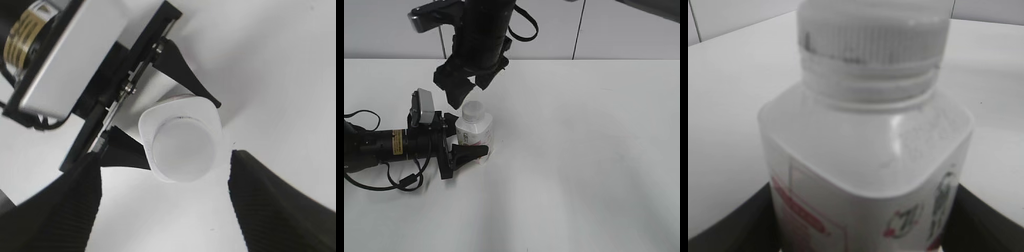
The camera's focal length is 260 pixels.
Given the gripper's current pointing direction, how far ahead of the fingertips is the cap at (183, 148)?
about 3.1 centimetres

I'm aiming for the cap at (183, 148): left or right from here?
right

